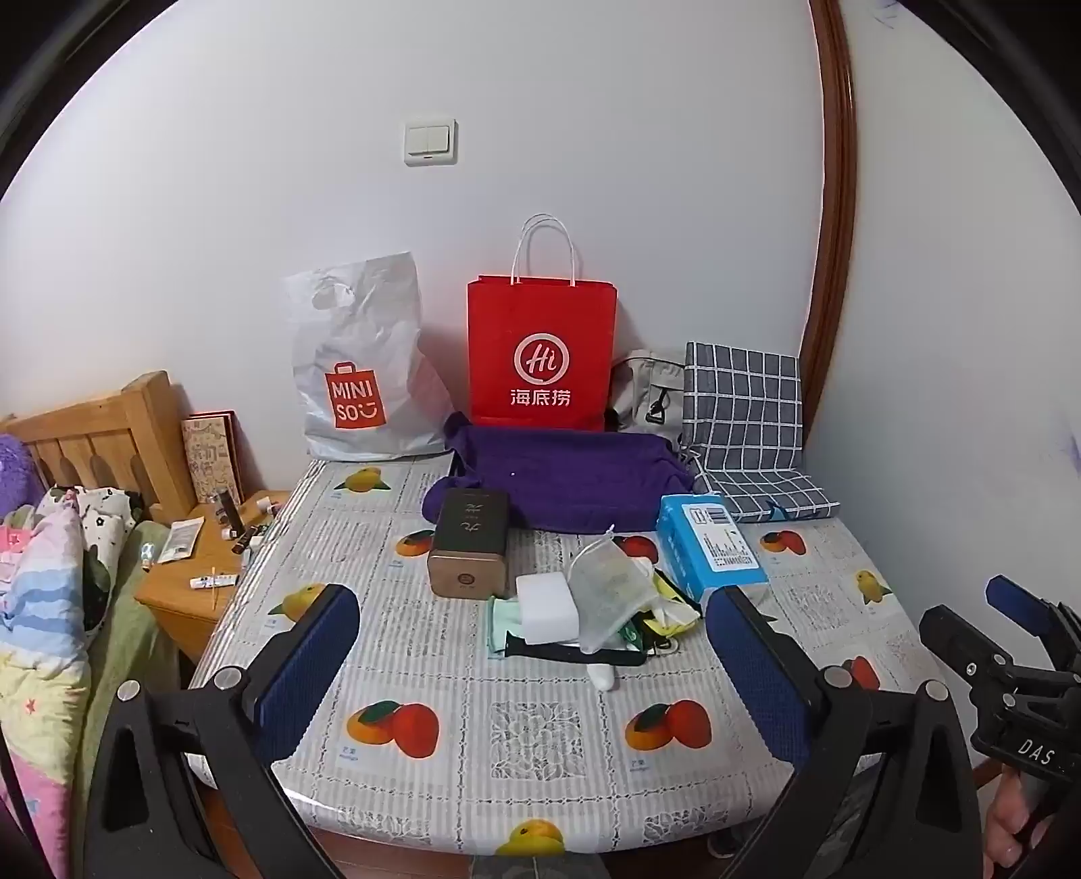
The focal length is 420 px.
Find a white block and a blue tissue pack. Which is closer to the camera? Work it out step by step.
White block: pixel (549, 614), depth ~ 36.1 cm
Blue tissue pack: pixel (707, 554), depth ~ 42.4 cm
Comparison: 36.1 < 42.4
Closer: white block
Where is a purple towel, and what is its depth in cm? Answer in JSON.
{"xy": [565, 480], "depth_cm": 62.8}
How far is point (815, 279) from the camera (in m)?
0.672
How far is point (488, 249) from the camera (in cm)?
64.0
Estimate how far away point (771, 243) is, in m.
0.641
